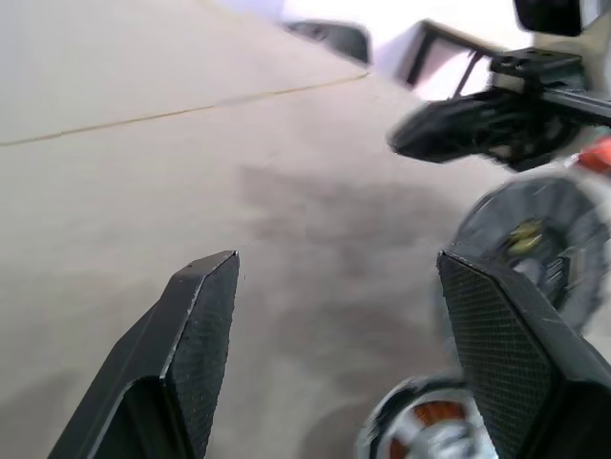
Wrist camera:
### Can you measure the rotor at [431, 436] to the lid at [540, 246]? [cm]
My estimate is 8.6 centimeters.

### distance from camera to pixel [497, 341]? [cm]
7.3 centimeters from the camera.

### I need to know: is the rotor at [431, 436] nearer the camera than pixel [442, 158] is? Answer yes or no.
Yes

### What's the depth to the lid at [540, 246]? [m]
About 0.152 meters from the camera.

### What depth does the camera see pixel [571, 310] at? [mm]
Looks like 159 millimeters.

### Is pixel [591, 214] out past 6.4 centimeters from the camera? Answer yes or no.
Yes

